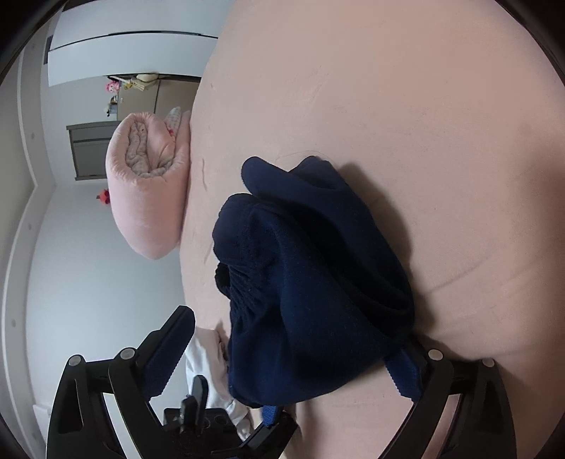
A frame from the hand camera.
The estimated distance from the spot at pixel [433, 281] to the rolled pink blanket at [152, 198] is 88.0 cm.
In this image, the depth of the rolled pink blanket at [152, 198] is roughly 72.7 cm.
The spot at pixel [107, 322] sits 157.2 cm from the camera.
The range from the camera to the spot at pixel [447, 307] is 7.8 cm.
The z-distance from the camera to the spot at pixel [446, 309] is 7.9 cm.
